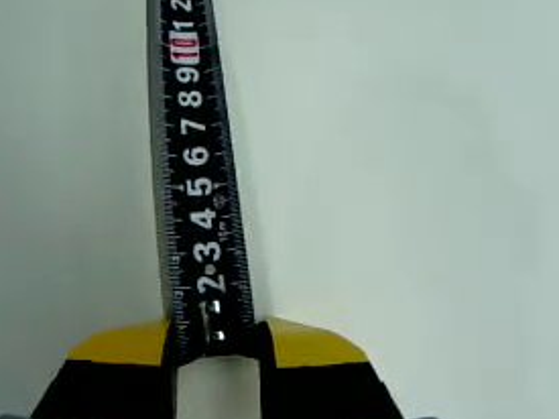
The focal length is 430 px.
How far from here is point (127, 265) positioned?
0.134 meters

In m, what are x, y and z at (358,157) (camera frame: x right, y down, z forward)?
(0.028, -0.018, 0.151)

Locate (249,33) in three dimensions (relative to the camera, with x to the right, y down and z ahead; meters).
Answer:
(-0.011, -0.066, 0.154)

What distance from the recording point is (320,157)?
149 millimetres

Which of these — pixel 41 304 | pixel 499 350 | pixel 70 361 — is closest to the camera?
pixel 70 361

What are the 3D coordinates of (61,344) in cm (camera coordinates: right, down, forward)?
(-6.9, 4.8, 12.6)

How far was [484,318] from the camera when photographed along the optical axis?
148 mm

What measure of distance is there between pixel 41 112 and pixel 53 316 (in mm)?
74

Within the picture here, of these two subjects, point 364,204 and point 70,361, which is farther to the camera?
point 364,204

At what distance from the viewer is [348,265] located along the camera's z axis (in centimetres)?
14.5

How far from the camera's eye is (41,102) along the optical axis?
0.453ft

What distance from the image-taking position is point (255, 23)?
155 millimetres

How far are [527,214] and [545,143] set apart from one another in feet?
0.115

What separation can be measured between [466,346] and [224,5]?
16.1 centimetres

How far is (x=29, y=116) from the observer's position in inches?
5.37

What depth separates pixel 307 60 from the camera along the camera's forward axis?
15.5cm

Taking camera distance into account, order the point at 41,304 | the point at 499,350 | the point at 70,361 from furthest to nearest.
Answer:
the point at 499,350
the point at 41,304
the point at 70,361

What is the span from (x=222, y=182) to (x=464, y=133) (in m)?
0.098

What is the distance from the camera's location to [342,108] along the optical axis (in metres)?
0.154

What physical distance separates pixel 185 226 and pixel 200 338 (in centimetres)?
3.3

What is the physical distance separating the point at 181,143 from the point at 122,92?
0.037 m

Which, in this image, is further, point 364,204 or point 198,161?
point 364,204
